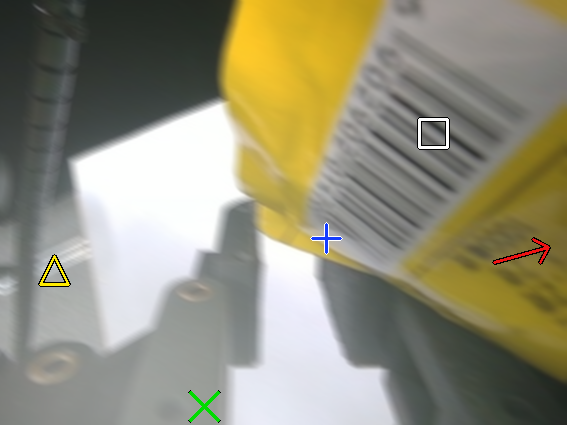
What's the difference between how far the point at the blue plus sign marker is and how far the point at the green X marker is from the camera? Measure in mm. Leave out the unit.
22
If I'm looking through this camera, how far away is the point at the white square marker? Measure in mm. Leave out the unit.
46
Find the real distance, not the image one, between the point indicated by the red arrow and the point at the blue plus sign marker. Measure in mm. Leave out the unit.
33
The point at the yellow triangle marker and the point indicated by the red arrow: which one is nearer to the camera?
point indicated by the red arrow
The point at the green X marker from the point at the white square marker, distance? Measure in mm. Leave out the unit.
44
